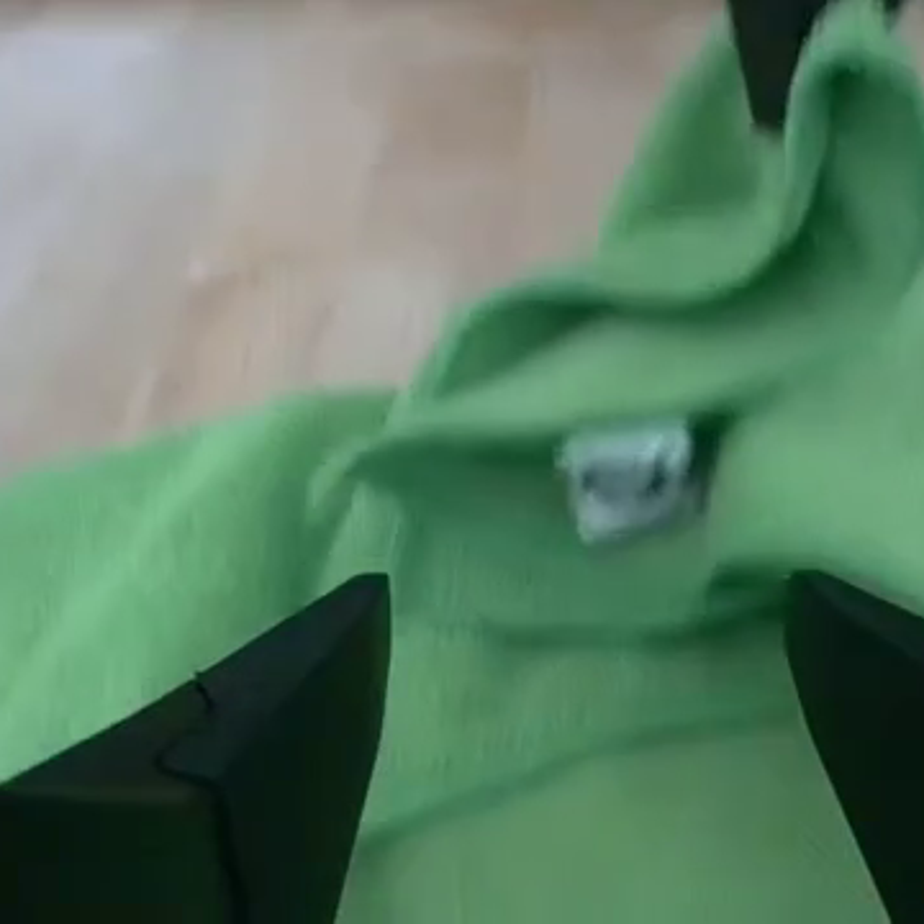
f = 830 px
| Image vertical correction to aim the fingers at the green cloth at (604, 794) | down |
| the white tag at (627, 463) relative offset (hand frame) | right: 0.8 centimetres, then up: 0.9 centimetres, then forward: 3.5 centimetres |
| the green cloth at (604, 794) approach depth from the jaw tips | 1.3 centimetres |
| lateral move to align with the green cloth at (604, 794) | right: 0.4 centimetres |
